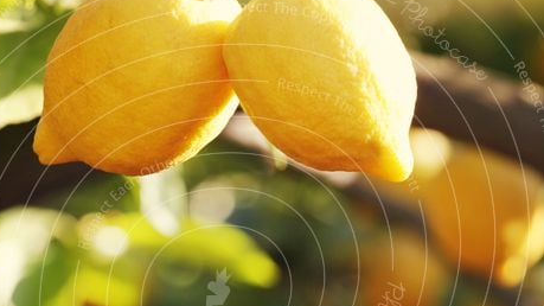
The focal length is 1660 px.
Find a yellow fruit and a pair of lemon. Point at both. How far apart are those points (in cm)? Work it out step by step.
Yellow fruit: at (139, 74), depth ≈ 62.5 cm
Pair of lemon: at (226, 58), depth ≈ 62.0 cm
Difference across the image ≈ 3.3 cm
Depth difference = 62.5 − 62.0 = 0.5 cm
Total distance = √(difference across the image² + depth difference²) = √(3.3² + 0.5²) = 3.3 cm
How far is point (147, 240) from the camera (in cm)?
90.1
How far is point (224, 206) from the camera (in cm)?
93.6
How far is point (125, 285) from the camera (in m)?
0.93
